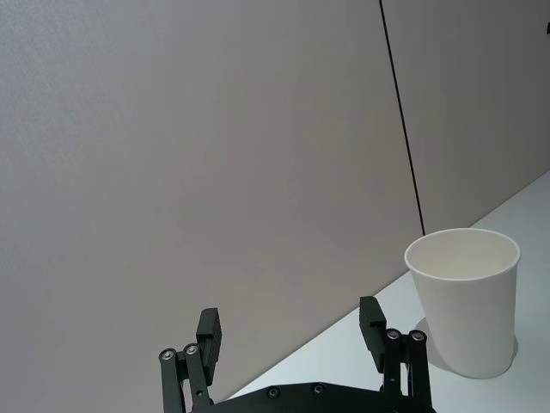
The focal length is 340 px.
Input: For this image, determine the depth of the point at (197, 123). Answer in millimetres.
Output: roughly 318 mm
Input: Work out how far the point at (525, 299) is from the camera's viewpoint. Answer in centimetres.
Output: roughly 36.4 cm
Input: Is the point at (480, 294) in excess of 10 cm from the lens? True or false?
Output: true
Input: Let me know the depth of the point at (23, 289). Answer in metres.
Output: roughly 0.258 m
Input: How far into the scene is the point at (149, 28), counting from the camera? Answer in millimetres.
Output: roughly 291 mm
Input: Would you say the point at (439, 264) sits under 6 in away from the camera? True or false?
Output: false
